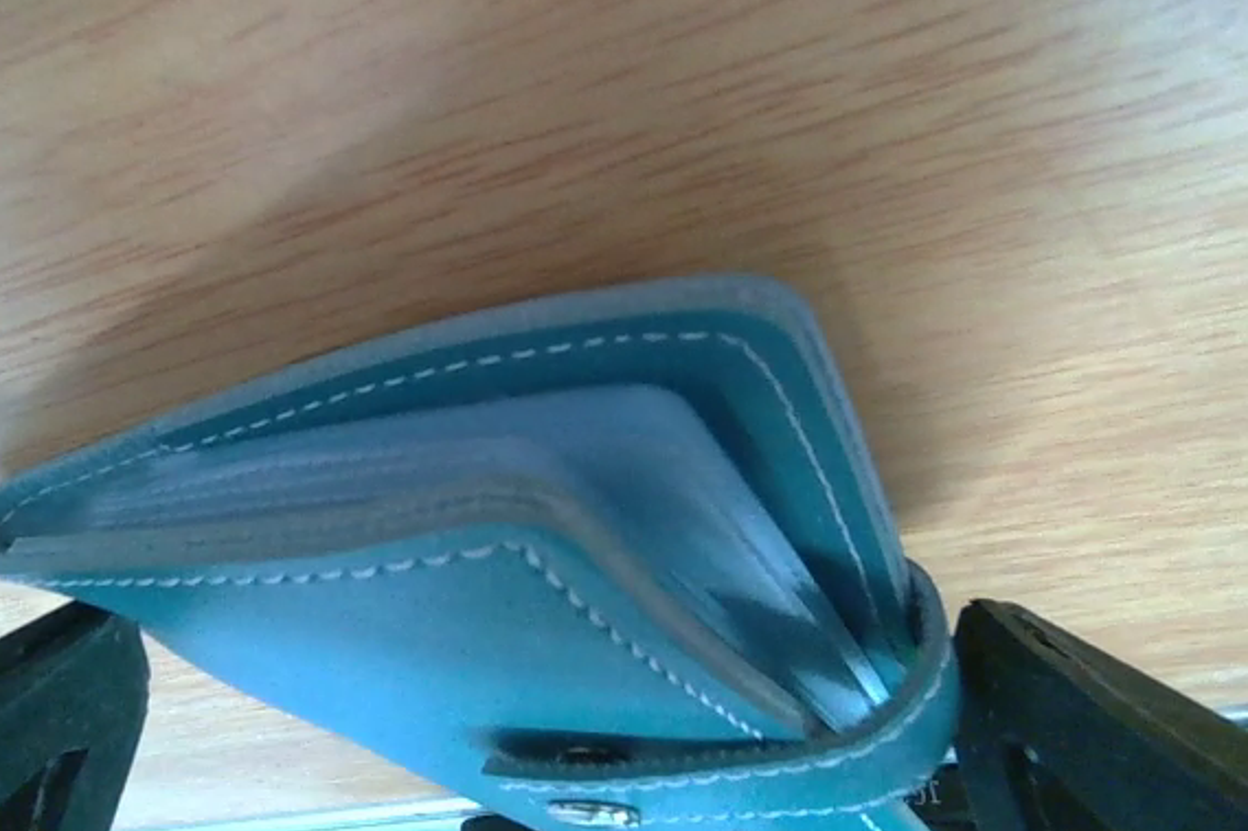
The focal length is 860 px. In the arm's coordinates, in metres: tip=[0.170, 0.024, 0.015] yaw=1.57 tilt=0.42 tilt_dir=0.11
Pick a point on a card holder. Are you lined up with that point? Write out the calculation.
Card holder: at (503, 544)
Going straight down, the gripper lands at: (545, 644)
Offset right in the image: about -0.003 m
Offset up in the image: about 0.040 m
Image right, in the arm's axes = (cos(yaw), sin(yaw)) = (cos(1.57), sin(1.57)) = (0.001, 1.000)
Image up, in the arm's axes = (-sin(yaw), cos(yaw)) = (-1.000, 0.001)
Move = offset right * image right + offset up * image up = -0.003 * (0.001, 1.000) + 0.040 * (-1.000, 0.001) = (-0.040, -0.003) m
Goal = tip + move = (0.170, 0.024) + (-0.040, -0.003) = (0.130, 0.021) m
Distance to move = sqrt((-0.040)^2 + (-0.003)^2) = 0.040 m
Lined up (within 0.02 m)? 0.040 >= 0.02, so no
